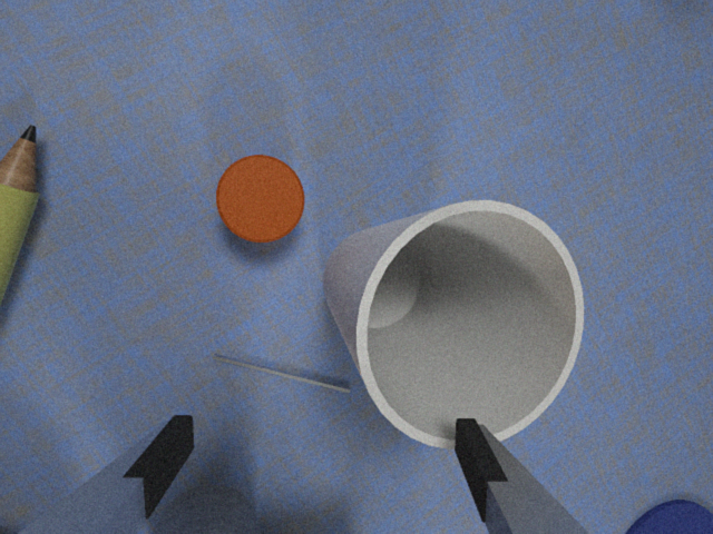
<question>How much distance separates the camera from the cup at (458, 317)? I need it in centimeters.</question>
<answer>20.1</answer>
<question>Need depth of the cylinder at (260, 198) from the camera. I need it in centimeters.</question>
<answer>18.6</answer>
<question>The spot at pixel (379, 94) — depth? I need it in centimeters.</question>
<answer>22.3</answer>
